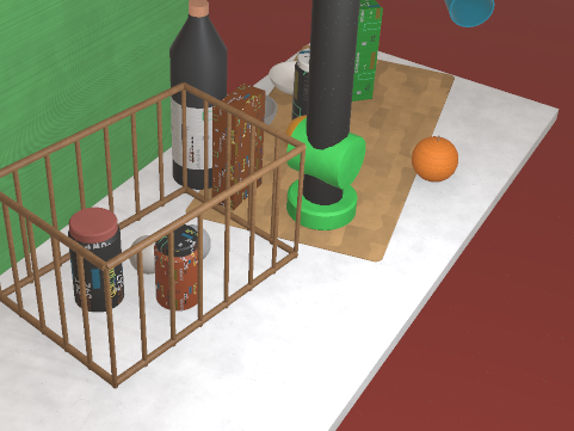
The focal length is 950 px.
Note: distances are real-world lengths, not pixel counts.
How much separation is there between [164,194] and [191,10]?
0.969ft

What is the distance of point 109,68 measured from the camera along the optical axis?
1977mm

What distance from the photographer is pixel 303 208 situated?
1486mm

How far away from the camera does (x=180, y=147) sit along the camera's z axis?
1530 mm

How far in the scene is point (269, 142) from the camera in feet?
5.552

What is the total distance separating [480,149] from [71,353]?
83.3 centimetres

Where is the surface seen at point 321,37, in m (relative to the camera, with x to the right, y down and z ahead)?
(0.048, -0.247, 1.315)

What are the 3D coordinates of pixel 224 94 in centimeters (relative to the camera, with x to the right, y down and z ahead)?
(-9.7, -18.9, 149.5)

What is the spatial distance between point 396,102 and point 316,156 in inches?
17.64

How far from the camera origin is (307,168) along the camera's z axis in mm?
1457

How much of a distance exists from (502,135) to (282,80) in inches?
17.30

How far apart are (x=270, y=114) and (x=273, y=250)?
41.7 centimetres

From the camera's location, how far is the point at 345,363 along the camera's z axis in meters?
1.278

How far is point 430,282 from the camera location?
4.647 feet

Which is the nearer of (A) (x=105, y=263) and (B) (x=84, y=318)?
(A) (x=105, y=263)

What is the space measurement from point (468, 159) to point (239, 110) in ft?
1.629

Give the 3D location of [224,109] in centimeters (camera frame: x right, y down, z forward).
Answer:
(-9.1, -15.5, 139.5)

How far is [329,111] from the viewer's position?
1387 mm

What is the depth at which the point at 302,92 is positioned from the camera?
1.677 metres
